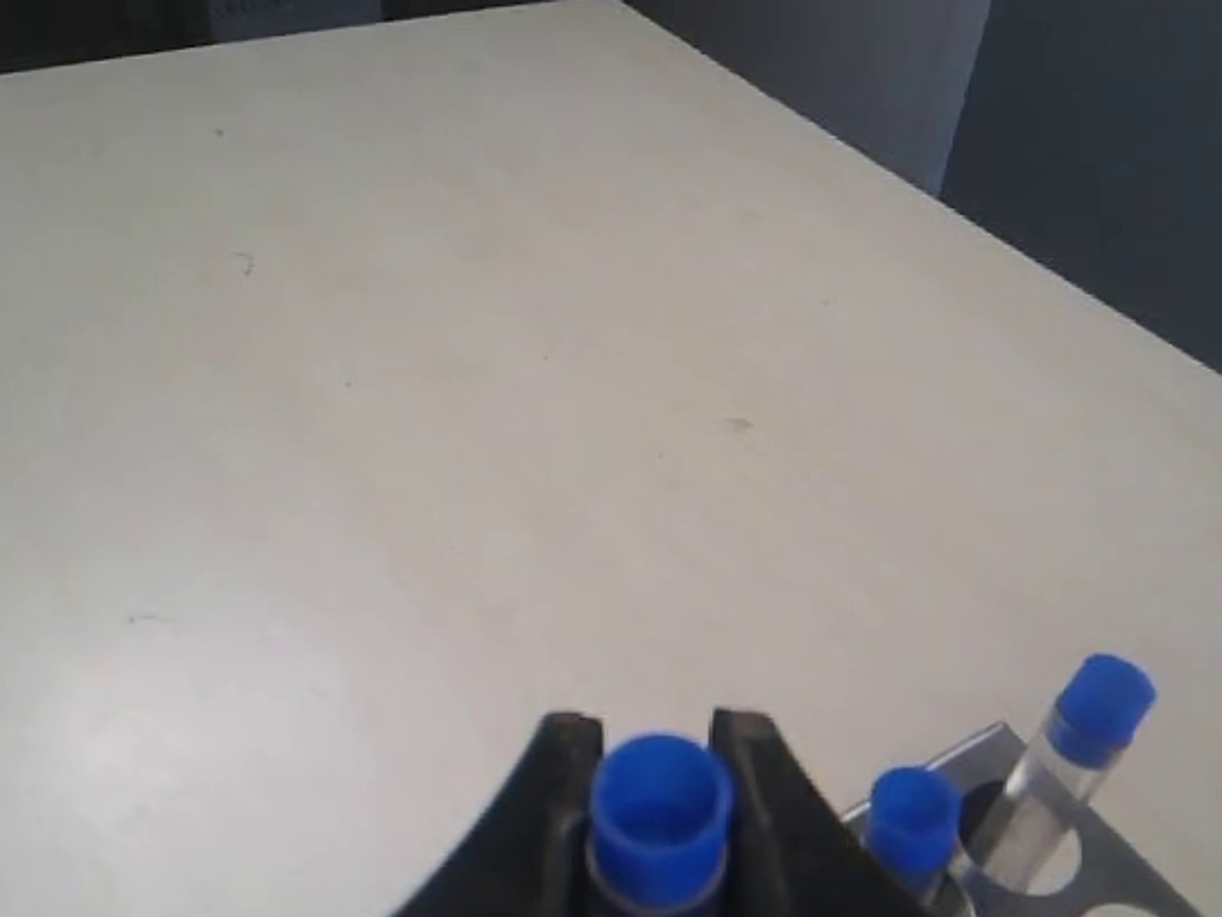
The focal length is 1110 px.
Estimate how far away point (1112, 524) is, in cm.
38.3
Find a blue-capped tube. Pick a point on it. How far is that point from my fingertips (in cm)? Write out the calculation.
Where the fingertips would meet: at (657, 793), depth ≈ 12.0 cm
Blue-capped tube: at (1089, 725), depth ≈ 17.4 cm
Forward = object depth − fingertip depth = 17.4 − 12.0 = 5.4 cm
Right of the fingertips ≈ 6.7 cm
Down from the fingertips ≈ 0.4 cm
Straight-line distance = √(forward² + right² + down²) = √(5.4² + 6.7² + 0.4²) = 8.6 cm
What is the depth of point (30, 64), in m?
1.451
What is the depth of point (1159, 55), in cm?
77.1
